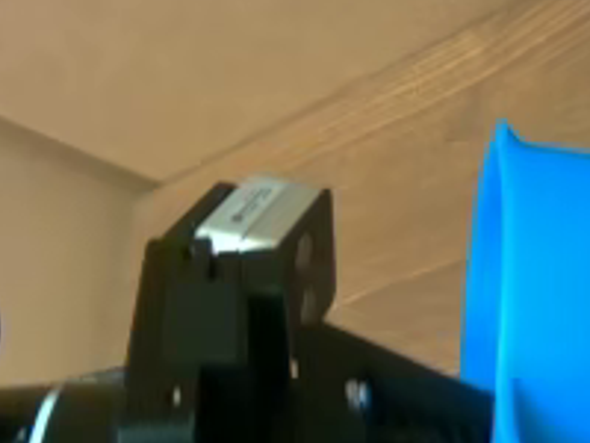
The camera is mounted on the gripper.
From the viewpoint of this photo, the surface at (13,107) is 84.4 cm away.
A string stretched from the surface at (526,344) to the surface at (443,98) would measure 49.4 cm.
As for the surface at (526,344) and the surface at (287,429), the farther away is the surface at (287,429).
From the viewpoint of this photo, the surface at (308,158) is 74.7 cm away.
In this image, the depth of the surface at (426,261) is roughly 58.7 cm.
